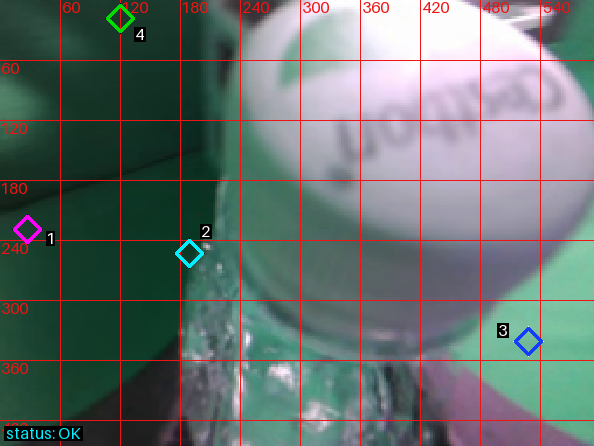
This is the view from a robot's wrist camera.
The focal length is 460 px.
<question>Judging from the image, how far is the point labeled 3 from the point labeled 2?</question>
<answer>It's about 36.3cm.</answer>
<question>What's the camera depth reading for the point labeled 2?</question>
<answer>Its depth is about 51.2cm.</answer>
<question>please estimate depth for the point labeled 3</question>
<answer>Looks like 45.8cm.</answer>
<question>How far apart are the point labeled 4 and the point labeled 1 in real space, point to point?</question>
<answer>Estimated: 25.4cm.</answer>
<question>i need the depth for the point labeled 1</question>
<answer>51.8cm.</answer>
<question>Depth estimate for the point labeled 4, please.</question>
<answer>Approximately 49.0cm.</answer>
